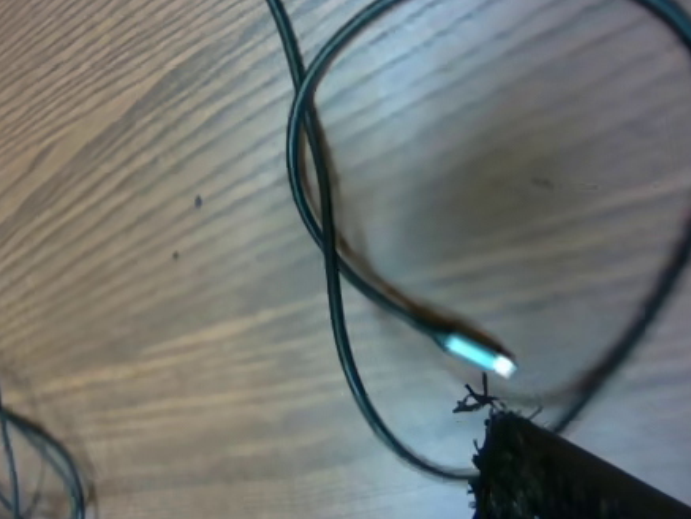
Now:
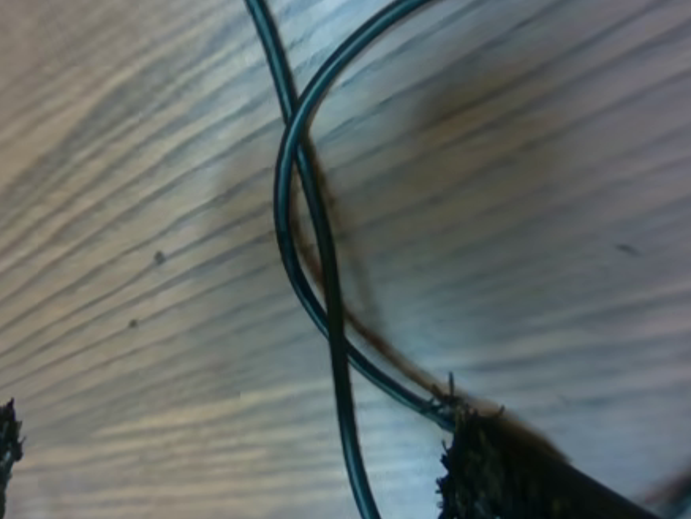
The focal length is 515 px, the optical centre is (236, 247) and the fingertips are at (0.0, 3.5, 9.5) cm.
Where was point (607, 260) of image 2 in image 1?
[528, 191]
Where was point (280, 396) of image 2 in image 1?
[289, 311]
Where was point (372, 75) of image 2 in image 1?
[358, 57]
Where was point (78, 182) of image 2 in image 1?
[139, 142]
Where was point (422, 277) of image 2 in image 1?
[396, 208]
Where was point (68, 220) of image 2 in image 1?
[130, 173]
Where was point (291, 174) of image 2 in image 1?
[300, 131]
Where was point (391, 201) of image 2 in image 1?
[372, 149]
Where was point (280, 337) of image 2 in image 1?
[290, 261]
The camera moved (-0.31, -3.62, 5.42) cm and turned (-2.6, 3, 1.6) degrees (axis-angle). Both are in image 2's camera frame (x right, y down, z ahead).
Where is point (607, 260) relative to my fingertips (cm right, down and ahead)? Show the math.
In image 1: (528, 191)
Lens distortion: small
Without the rotation = (528, 191) rotated by (2.6, -3, -1.6) degrees = (493, 161)
Shift in x = 493 - 607 = -114 px
Pixels from centre = 493 - 236 = 257 px
Depth = (focal length · move right - pixels from centre · move ahead) / shift = (515 · (-0.31) - 257 · 5.42) / (-114) = (-159.65 - 1392.94) / (-114) = -1552.59 / (-114) = 13.6 cm
Right of the camera = (x - centre x) · depth / focal length = (607 - 236) · 13.6 / 515 = 9.8 cm
Down from the camera = (y - centre y) · depth / focal length = (260 - 247) · 13.6 / 515 = 0.3 cm
From the fingertips = (right, down, depth) - fingertips = (9.8, 0.3, 13.6) - (0.0, 3.5, 9.5) = (9.8, -3.2, 4.1) cm
Between the fingers? no
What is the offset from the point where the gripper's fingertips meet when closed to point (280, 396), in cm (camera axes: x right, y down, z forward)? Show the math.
In image 1: (289, 311)
Lens distortion: small
Without the rotation = (289, 311) rotated by (2.6, -3, -1.6) degrees = (263, 286)
Shift in y = 286 - 396 = -110 px
Pixels from centre = 286 - 247 = 39 px
Depth = (focal length · move down - pixels from centre · move ahead) / shift = (515 · (-3.62) - 39 · 5.42) / (-110) = (-1864.3 - 211.38) / (-110) = -2075.68 / (-110) = 18.9 cm
Right of the camera = (x - centre x) · depth / focal length = (280 - 236) · 18.9 / 515 = 1.6 cm
Down from the camera = (y - centre y) · depth / focal length = (396 - 247) · 18.9 / 515 = 5.5 cm
From the fingertips = (right, down, depth) - fingertips = (1.6, 5.5, 18.9) - (0.0, 3.5, 9.5) = (1.6, 2.0, 9.4) cm
Between the fingers? no
